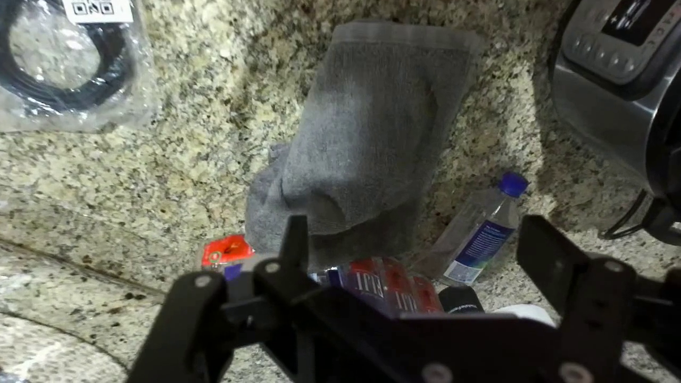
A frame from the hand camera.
If the arm was aimed at the blue cap at (514, 184) but stopped at the red packet at (226, 250), on which side of its target did it miss, left or right?

left

If your eyes travel down the frame, which of the blue cap at (514, 184) or the red packet at (226, 250) is the final one they meet?

the red packet

Which half of the photo could you skip when looking for the blue cap at (514, 184), right or left?

left

